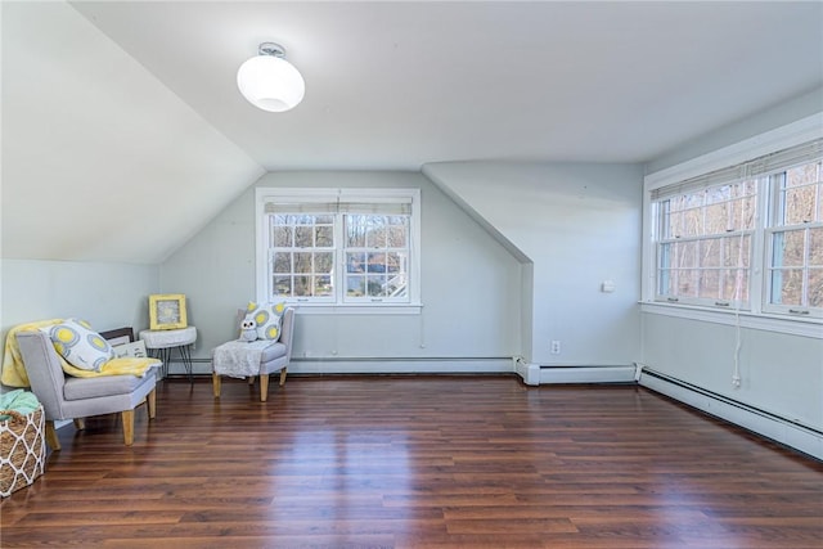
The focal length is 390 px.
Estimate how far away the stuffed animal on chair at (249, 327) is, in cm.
390.0
